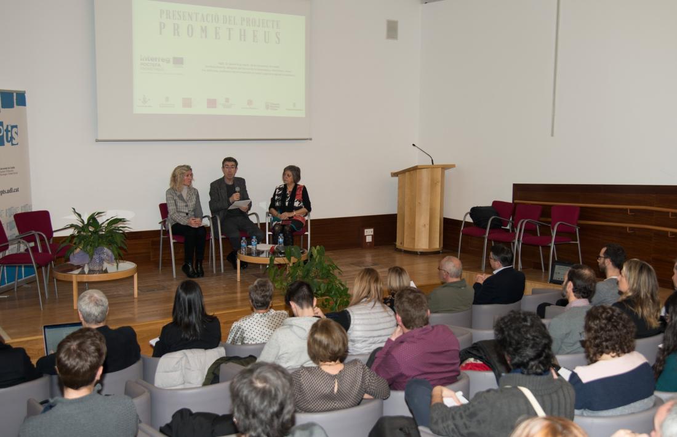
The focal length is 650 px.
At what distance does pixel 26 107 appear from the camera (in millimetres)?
6570

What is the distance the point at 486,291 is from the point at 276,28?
178 inches

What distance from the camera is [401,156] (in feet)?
30.0

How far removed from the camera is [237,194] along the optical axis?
721 cm

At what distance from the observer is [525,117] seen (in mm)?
7750

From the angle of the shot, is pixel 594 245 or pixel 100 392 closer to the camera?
pixel 100 392

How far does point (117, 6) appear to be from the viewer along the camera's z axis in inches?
270

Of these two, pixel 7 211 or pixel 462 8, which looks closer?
pixel 7 211

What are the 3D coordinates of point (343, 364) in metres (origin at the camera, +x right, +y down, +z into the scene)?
(0.02, 0.60, 2.67)

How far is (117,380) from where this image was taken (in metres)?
3.29

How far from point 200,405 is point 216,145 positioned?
5.22 m

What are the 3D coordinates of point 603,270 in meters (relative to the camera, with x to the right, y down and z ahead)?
(1.97, 0.39, 4.81)

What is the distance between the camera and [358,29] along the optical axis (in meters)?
8.55

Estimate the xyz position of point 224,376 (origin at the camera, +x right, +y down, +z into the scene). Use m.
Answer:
(-0.54, 0.75, 3.08)

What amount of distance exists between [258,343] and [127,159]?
4.28 meters

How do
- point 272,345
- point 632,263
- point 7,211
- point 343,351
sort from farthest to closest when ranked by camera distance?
point 7,211 → point 632,263 → point 272,345 → point 343,351

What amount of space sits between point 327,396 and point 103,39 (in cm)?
554

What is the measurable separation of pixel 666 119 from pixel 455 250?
328cm

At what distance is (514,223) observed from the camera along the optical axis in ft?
25.0

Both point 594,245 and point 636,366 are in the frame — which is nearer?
point 636,366

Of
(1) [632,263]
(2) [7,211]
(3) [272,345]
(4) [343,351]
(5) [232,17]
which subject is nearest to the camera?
(4) [343,351]

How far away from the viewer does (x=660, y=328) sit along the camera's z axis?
3797mm

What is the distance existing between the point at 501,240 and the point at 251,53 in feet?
12.0
